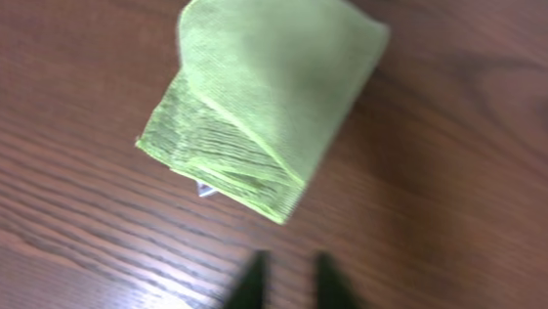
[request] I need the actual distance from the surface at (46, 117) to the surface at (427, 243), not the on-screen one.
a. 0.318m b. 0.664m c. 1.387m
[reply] a.
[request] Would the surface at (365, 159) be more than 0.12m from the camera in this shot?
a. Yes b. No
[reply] a.
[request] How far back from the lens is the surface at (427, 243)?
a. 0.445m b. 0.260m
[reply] b.
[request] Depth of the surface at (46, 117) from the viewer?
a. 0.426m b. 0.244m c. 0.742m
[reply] b.
